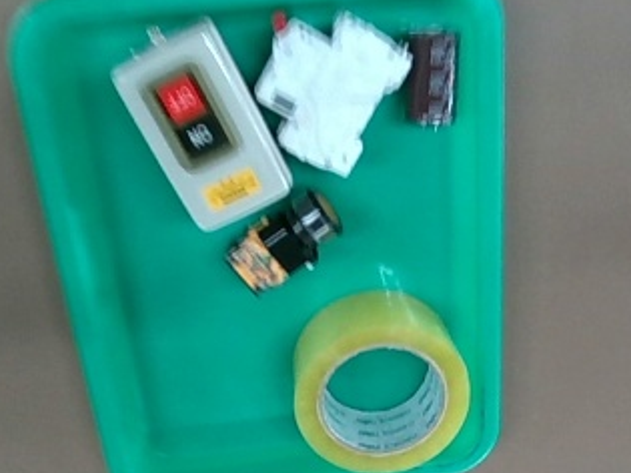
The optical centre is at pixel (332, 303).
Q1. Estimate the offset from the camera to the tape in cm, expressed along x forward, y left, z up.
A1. [51.0, -1.7, -9.0]

